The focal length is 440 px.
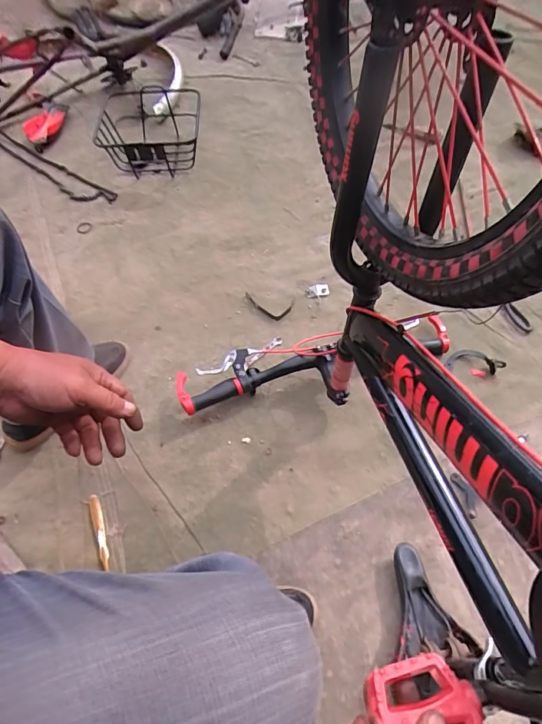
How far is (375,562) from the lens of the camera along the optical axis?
0.709 meters

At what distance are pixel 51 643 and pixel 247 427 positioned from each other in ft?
1.856

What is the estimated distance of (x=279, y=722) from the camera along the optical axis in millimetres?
242

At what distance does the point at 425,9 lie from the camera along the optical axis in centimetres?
30.8

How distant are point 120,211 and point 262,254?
40.5 cm

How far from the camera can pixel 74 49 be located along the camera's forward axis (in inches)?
47.80

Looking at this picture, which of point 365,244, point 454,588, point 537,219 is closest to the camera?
point 537,219

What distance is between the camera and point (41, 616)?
0.295m

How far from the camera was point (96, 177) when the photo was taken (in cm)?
117.3

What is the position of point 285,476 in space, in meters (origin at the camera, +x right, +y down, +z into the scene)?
(0.025, 0.203, 0.780)

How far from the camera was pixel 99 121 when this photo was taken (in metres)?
1.312

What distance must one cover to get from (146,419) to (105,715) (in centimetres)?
62.7

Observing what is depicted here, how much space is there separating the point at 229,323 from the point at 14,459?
0.487 metres

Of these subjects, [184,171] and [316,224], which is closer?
[316,224]

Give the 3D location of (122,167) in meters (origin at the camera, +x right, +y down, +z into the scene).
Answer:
(-0.418, -0.546, 1.231)

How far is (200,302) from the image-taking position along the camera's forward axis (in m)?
0.992

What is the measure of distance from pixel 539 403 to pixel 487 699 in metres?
0.625

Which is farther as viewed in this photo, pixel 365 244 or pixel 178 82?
pixel 178 82

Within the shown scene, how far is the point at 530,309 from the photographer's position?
936 mm

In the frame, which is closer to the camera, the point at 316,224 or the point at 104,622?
the point at 104,622

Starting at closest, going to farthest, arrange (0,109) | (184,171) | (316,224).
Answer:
(316,224)
(184,171)
(0,109)

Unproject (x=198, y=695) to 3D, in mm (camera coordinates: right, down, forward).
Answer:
(-39, 181, 237)

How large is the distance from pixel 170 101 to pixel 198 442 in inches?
41.39
